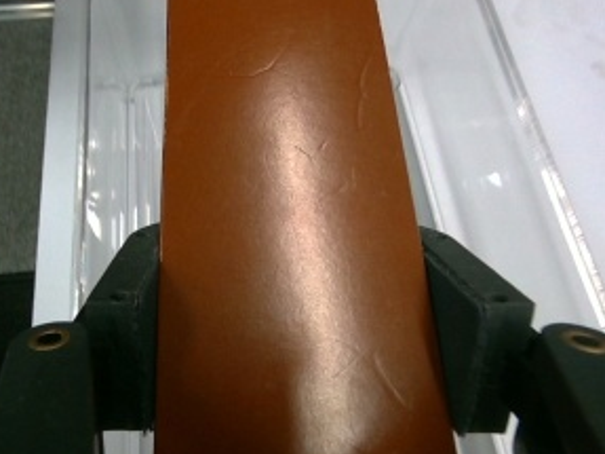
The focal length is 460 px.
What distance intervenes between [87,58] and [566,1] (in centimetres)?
29.4

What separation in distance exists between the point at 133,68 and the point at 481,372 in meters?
0.231

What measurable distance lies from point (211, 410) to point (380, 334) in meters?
0.032

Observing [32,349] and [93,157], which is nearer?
[32,349]

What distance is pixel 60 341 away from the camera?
0.065 meters

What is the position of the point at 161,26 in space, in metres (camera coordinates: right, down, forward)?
(-0.081, -0.115, 0.253)

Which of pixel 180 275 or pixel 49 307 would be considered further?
pixel 49 307

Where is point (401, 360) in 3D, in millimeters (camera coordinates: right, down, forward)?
(17, 23, 83)

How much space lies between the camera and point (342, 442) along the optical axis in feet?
0.252

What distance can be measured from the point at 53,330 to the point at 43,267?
0.153 metres

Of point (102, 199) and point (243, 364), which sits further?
point (102, 199)

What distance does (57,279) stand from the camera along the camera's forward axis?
194 mm

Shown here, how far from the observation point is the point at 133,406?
0.072 metres

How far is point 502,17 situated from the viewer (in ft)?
0.970

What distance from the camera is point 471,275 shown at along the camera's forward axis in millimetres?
82

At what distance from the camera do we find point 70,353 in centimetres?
6.0

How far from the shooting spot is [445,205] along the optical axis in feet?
0.781
